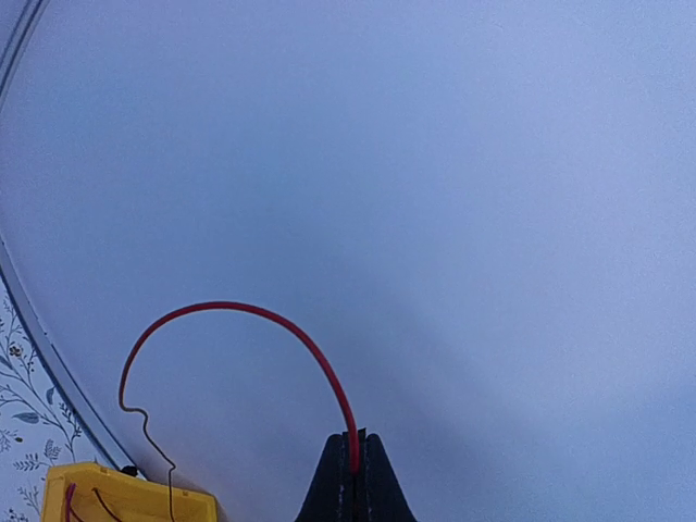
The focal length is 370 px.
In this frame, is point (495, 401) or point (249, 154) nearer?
point (495, 401)

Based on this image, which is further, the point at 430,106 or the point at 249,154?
the point at 249,154

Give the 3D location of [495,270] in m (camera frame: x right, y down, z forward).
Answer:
(0.093, 0.008, 0.226)

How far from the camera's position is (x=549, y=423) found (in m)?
0.222

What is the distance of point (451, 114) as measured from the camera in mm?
223

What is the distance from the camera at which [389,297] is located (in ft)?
0.816

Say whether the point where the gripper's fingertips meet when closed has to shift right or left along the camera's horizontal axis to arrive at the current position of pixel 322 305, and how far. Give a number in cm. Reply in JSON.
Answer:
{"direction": "left", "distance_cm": 2.1}

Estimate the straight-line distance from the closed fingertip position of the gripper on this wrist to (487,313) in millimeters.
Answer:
164

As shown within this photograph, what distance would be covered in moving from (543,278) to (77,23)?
59.4cm

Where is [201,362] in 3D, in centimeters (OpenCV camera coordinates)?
(-13.3, 9.3, 30.6)

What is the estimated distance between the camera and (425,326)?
0.243m

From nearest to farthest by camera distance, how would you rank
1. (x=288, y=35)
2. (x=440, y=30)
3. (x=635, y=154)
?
(x=635, y=154), (x=440, y=30), (x=288, y=35)

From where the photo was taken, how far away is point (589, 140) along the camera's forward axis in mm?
197

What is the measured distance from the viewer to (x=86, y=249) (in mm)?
344

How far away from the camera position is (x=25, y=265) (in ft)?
1.318

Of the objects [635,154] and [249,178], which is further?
[249,178]

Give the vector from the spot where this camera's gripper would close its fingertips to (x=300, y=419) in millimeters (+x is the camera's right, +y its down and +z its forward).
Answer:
(-41, 79, 188)

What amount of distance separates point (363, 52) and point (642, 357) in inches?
11.52

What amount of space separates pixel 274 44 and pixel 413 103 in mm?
123

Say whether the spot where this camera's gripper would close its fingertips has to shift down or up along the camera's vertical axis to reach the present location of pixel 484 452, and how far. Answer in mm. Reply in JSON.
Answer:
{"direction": "down", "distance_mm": 93}

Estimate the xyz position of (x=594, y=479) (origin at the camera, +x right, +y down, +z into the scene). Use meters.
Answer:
(0.194, 0.175, 0.213)

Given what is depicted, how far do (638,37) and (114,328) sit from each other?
0.540 metres

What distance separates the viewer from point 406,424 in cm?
25.5

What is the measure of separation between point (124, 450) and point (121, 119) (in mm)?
394

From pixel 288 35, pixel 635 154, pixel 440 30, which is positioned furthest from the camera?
pixel 288 35

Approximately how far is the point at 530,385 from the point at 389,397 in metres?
0.101

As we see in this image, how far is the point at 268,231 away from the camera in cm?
27.1
